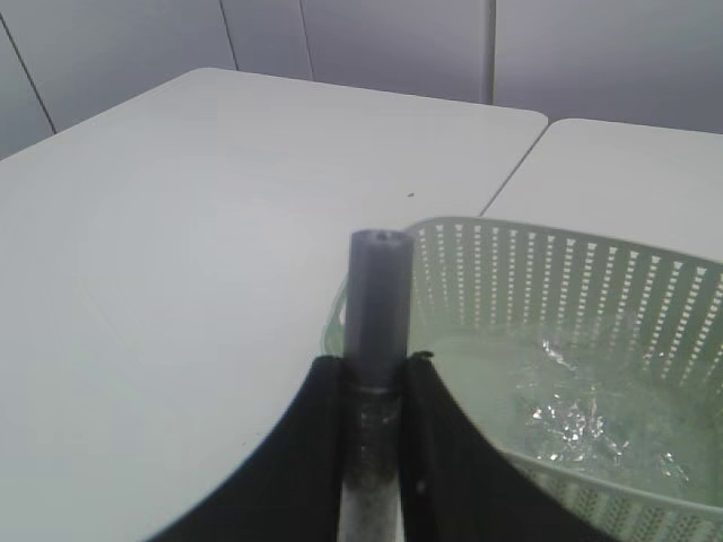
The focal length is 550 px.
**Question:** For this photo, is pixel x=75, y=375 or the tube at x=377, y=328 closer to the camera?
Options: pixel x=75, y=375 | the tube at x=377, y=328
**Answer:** the tube at x=377, y=328

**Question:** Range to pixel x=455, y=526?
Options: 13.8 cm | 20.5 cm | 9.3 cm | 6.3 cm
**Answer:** 6.3 cm

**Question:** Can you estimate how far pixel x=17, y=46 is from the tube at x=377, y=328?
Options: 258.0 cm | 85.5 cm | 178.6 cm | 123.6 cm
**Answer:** 85.5 cm

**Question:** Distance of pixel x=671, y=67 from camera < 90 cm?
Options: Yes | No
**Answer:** Yes

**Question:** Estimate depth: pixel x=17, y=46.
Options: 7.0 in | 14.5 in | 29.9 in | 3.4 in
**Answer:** 29.9 in

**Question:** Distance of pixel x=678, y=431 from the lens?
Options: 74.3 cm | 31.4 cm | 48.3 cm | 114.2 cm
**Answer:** 31.4 cm

